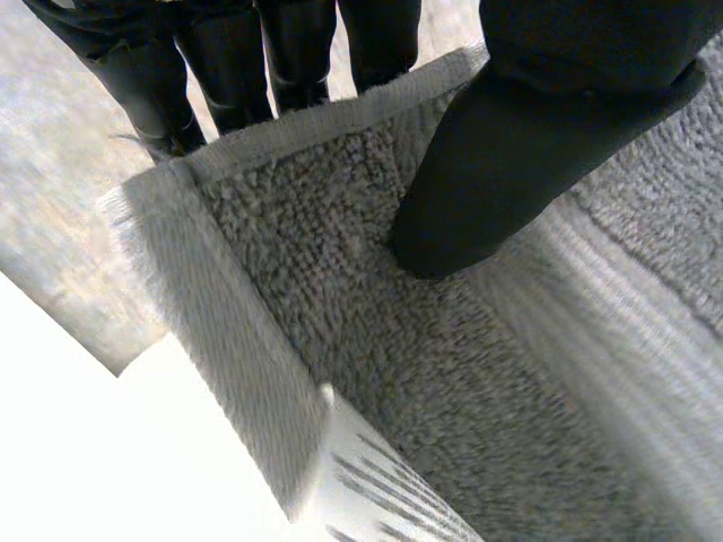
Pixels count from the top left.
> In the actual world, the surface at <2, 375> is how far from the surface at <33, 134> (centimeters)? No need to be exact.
The distance separating the surface at <2, 375> and the surface at <33, 134> is roughly 30 cm.
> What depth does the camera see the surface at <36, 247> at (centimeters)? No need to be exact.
The z-distance from the camera to the surface at <36, 247> is 59 cm.
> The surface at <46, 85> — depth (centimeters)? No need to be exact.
The camera is separated from the surface at <46, 85> by 54 cm.
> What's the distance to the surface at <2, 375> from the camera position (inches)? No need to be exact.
The surface at <2, 375> appears at a camera distance of 18 in.
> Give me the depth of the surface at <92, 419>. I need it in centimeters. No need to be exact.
In camera coordinates, the surface at <92, 419> has a depth of 53 cm.
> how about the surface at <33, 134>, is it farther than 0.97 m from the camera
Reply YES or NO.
NO.
